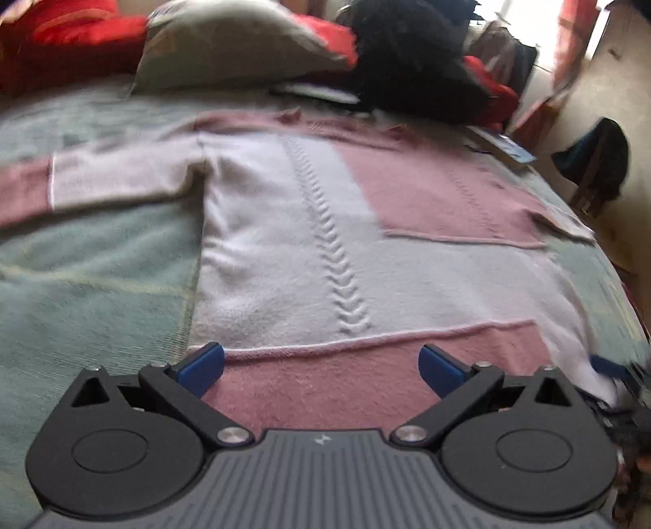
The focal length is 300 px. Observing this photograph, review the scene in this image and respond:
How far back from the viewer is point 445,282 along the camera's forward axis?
0.245 metres

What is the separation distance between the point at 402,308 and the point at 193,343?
14.2 centimetres

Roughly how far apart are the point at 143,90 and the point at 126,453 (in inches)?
24.37

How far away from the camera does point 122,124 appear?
32.1 centimetres

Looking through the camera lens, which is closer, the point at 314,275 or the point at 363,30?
the point at 314,275

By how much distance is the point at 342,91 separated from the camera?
2.068ft

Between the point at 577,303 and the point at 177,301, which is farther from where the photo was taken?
the point at 577,303

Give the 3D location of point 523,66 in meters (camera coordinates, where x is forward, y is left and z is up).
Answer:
(1.328, -1.355, 1.401)

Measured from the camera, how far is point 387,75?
53.1 centimetres

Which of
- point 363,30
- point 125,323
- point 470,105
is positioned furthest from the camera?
point 470,105

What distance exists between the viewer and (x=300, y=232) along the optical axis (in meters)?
0.241

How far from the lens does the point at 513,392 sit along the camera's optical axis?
7.8cm

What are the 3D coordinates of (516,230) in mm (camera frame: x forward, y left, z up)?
(353, -266, 61)

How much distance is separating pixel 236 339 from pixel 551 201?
31.74 inches

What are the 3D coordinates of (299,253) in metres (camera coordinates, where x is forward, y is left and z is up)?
(0.225, 0.017, 0.016)

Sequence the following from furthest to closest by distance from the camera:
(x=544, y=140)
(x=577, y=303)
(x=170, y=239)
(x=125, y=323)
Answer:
1. (x=544, y=140)
2. (x=577, y=303)
3. (x=170, y=239)
4. (x=125, y=323)

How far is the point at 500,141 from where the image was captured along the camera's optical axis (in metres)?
0.721

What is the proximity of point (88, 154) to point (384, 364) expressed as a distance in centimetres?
36.4

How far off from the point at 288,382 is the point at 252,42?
61.9 centimetres

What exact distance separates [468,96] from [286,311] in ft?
2.261

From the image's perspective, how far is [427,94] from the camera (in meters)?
0.556

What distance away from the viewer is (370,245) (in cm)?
25.0

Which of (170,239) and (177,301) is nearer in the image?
(177,301)
